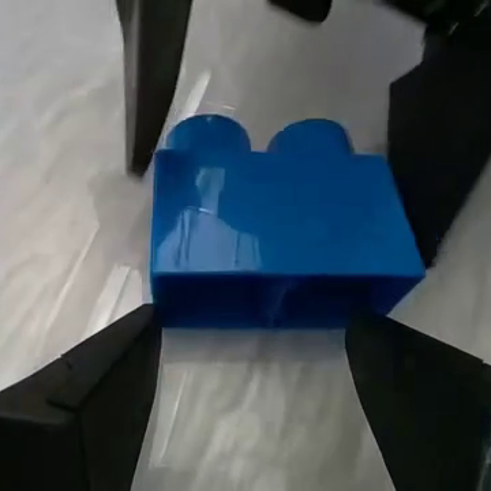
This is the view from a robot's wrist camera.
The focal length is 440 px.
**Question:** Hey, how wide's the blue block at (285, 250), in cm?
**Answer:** around 6.2 centimetres

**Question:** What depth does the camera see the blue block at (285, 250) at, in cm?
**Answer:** around 10.0 centimetres

